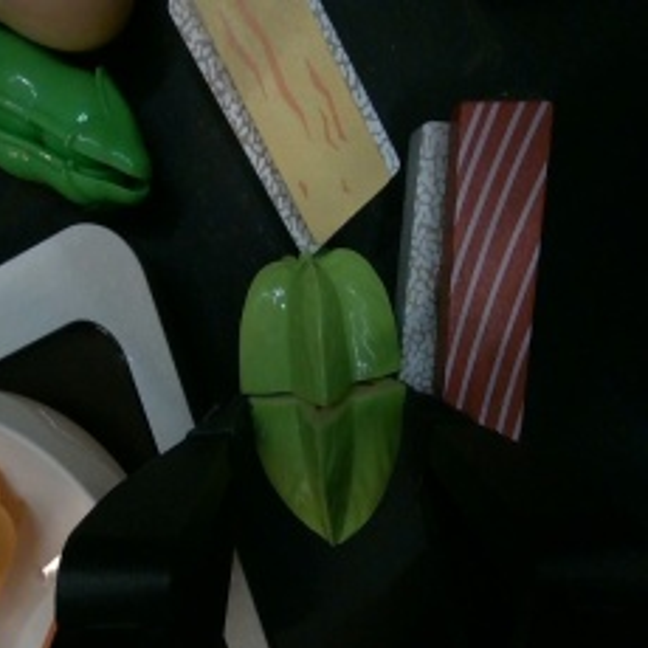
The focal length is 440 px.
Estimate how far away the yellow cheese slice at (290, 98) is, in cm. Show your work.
Real size ~ 3.5 cm
Edge pixels: (235, 129), (351, 65)
Apparent size = sqrt((351 - 235)**2 + (129 - 65)**2) = 132 px
Depth = focal length * real size / apparent size = 440 * 3.5 / 132 = 11.7 cm
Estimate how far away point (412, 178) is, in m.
0.142
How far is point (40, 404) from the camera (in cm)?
12.9
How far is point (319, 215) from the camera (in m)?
0.128
